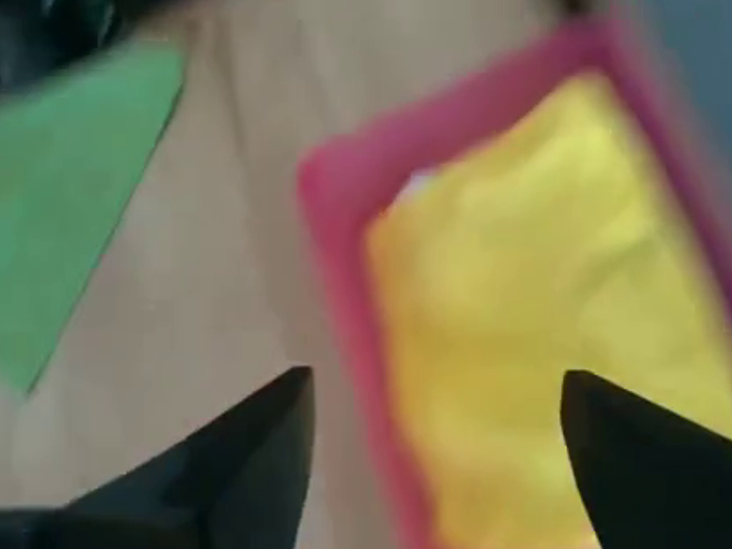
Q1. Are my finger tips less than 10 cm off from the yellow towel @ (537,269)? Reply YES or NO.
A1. NO

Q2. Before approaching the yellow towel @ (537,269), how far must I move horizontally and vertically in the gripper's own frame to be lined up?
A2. right 6.4 cm; down 2.5 cm

